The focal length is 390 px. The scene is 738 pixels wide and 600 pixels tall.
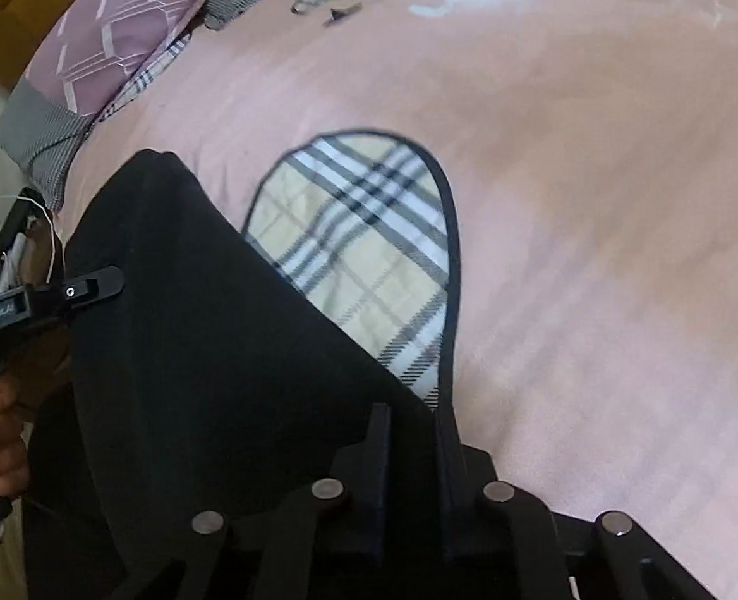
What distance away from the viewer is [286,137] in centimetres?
22.5

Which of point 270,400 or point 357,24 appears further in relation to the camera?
point 357,24

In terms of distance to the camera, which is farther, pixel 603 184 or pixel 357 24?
pixel 357 24

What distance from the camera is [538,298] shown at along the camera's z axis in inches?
5.10

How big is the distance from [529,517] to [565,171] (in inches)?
5.40

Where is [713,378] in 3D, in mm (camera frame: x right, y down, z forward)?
(116, 26, 91)

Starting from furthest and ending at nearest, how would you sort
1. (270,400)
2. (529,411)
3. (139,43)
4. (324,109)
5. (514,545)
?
1. (139,43)
2. (324,109)
3. (270,400)
4. (529,411)
5. (514,545)

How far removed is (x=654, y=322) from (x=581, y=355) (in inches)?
1.19

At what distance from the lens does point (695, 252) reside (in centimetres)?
10.8

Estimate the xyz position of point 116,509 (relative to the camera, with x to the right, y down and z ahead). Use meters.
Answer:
(-0.128, 0.100, 0.142)

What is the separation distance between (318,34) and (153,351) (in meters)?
0.280

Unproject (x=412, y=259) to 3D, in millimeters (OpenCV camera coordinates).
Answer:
(18, -16, 156)

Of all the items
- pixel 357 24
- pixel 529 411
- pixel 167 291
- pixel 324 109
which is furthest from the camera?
pixel 357 24

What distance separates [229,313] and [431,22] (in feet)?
0.780

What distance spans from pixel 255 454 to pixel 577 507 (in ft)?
0.375

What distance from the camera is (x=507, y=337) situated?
12.9cm

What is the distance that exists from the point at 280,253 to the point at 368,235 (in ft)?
0.151

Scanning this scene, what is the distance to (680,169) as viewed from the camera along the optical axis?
0.398 ft

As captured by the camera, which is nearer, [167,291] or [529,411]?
[529,411]

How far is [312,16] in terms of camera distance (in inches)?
12.02

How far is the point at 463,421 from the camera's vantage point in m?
0.123

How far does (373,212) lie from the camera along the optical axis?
17.4 cm

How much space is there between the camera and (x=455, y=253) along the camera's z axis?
14.9 centimetres
